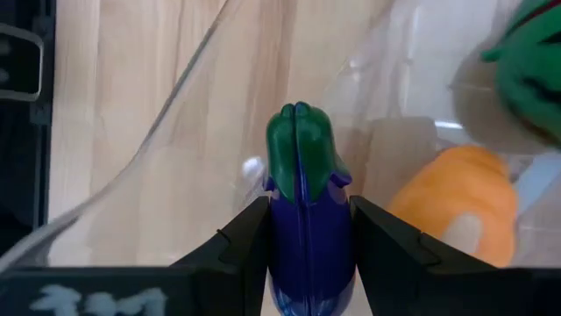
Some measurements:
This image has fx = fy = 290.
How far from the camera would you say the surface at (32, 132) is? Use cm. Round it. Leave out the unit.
22

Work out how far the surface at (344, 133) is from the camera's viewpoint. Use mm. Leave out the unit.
138

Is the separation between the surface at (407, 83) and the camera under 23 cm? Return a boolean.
true

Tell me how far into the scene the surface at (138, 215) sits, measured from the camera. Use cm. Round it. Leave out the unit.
19

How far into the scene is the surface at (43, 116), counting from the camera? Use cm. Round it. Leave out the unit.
21

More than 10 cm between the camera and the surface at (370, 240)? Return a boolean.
false

